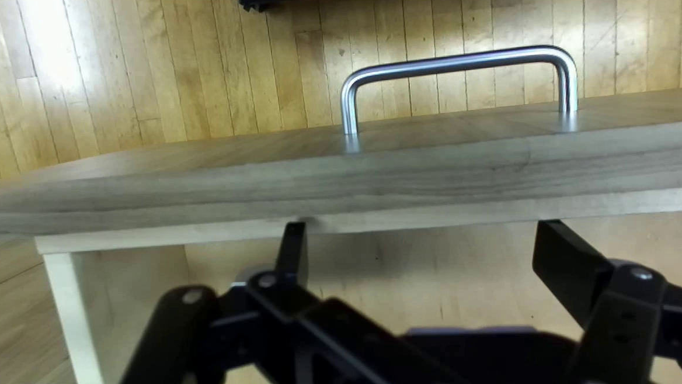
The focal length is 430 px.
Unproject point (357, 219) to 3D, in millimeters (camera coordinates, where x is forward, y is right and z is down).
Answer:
(151, 6, 10)

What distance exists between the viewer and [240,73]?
92.2cm

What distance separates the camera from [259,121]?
3.069 ft

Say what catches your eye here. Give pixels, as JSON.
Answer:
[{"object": "silver handle", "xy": [457, 62]}]

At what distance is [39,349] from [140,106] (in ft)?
2.181

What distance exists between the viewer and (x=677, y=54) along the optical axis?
0.805m

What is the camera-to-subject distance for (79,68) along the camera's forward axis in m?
0.982

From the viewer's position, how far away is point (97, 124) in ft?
3.276

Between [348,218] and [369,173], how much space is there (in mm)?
18

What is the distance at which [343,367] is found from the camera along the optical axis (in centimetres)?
8.2

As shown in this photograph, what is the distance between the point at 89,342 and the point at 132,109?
2.944 feet

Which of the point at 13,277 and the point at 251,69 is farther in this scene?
the point at 251,69

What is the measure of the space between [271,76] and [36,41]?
0.569 meters

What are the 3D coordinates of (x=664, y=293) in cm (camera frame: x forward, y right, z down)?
(11.0, 8.3, 2.6)

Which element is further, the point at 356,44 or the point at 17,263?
the point at 356,44

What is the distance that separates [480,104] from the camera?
0.861 m

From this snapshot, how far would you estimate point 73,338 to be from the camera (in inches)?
7.79

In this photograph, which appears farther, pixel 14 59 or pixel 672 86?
pixel 14 59
